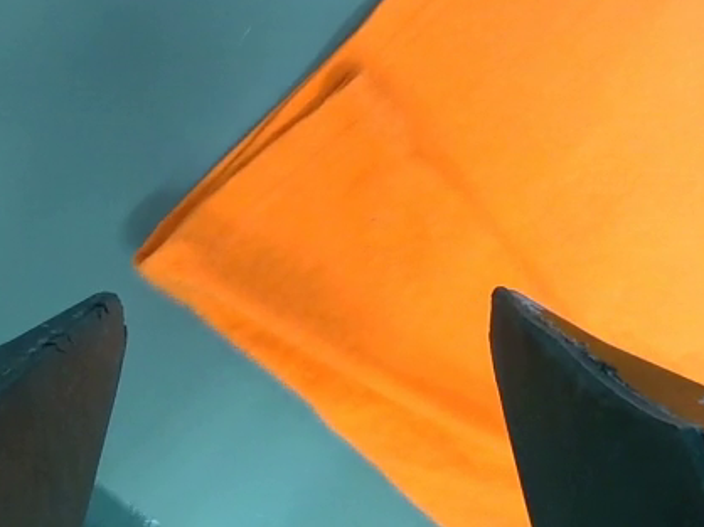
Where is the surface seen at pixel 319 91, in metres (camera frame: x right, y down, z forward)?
(-0.013, -0.067, 0.254)

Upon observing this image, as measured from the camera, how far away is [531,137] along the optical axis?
29.0cm

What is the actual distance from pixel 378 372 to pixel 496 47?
14.6 centimetres

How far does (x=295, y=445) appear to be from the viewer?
0.941ft

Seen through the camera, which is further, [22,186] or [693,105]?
[693,105]

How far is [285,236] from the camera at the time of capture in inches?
10.30

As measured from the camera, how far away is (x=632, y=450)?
0.287ft

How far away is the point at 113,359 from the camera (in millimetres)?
139

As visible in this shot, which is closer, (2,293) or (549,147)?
(2,293)

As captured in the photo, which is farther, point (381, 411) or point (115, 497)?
point (381, 411)

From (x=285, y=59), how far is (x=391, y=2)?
1.93 inches

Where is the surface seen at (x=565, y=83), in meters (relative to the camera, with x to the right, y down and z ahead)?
(0.092, -0.079, 0.290)

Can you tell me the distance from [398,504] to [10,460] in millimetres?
244

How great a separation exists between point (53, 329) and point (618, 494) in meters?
0.09

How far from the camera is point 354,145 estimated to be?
263 millimetres

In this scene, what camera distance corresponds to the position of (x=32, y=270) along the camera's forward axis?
23.3cm

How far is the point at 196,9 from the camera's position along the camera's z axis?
233 millimetres

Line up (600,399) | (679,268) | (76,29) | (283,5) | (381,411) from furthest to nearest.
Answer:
(679,268), (381,411), (283,5), (76,29), (600,399)

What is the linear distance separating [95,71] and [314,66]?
8.2 cm

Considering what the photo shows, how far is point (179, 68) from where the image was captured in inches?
9.27

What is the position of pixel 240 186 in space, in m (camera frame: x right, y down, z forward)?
(-0.044, -0.030, 0.251)

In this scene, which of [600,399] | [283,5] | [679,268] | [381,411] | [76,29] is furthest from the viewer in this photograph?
[679,268]

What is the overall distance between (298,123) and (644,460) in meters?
0.20
